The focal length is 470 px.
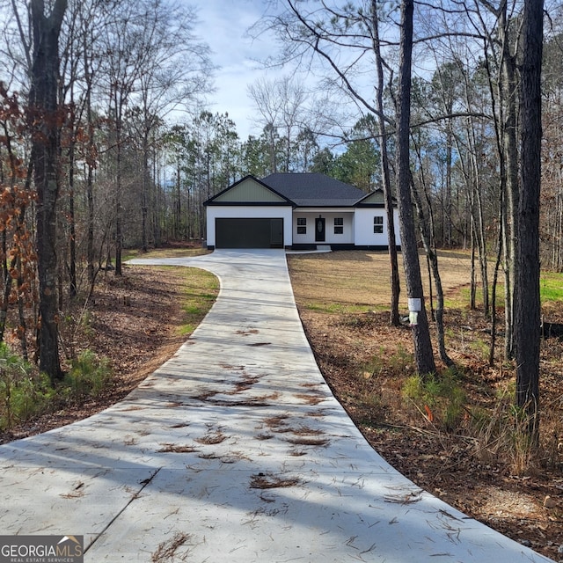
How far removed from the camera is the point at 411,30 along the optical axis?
239 inches

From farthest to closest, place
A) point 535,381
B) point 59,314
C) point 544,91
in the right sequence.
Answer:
point 544,91, point 59,314, point 535,381

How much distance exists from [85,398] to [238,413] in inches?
88.7

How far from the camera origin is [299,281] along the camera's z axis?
684 inches

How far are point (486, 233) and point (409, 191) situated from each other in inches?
308

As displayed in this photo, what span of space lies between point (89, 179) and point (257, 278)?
756 cm

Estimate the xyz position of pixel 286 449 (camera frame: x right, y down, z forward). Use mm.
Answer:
(38, 1332, 3709)

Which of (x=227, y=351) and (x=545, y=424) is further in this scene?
(x=227, y=351)

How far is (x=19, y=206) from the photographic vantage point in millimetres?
5586

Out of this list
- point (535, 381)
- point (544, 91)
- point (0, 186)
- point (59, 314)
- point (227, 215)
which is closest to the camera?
point (535, 381)

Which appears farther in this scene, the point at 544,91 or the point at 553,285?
the point at 553,285

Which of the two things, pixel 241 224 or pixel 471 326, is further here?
pixel 241 224

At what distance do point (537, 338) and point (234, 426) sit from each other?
3.06 meters

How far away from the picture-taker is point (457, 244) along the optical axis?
29688 mm

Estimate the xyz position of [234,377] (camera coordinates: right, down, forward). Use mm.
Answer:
(-608, 1244, 6027)

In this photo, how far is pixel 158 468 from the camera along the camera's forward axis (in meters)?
3.32

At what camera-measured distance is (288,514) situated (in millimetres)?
2695

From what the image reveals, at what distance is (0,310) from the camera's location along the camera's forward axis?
6.43 m

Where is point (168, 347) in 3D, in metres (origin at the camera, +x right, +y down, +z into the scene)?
(-1.99, 1.17, 8.23)

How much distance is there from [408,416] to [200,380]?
257cm

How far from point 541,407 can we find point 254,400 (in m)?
3.10

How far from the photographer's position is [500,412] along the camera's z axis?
4754mm

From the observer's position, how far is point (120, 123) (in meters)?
12.3
